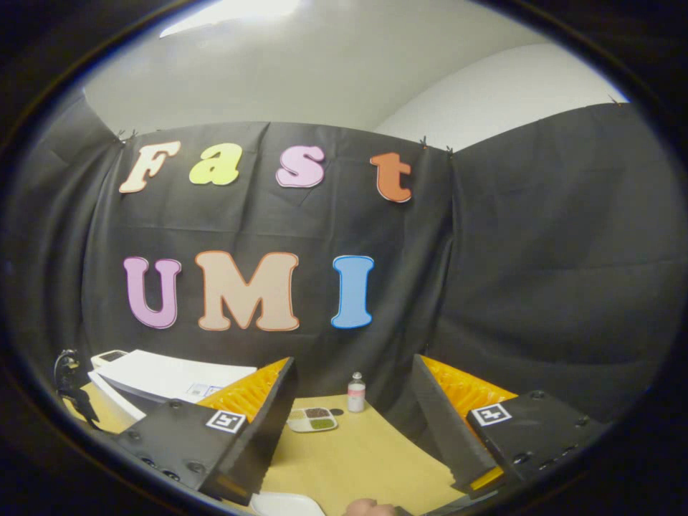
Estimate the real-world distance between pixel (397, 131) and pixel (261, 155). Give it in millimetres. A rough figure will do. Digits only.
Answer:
1434
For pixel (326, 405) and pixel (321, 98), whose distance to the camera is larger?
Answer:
pixel (321, 98)
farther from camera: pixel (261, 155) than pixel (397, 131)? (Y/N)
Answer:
N.
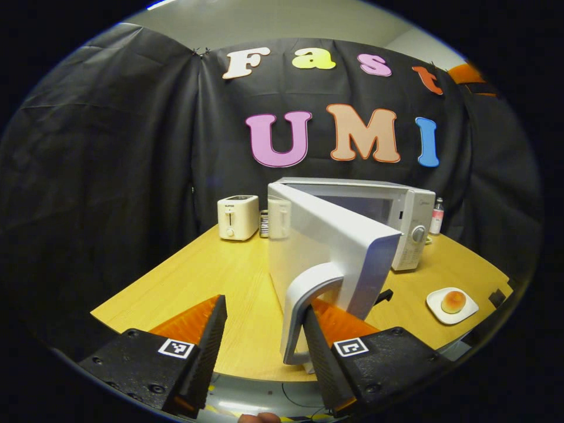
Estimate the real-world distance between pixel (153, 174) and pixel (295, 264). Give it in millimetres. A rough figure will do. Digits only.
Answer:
698
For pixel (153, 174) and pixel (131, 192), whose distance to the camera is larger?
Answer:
pixel (153, 174)
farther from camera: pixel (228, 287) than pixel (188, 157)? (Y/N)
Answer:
N.
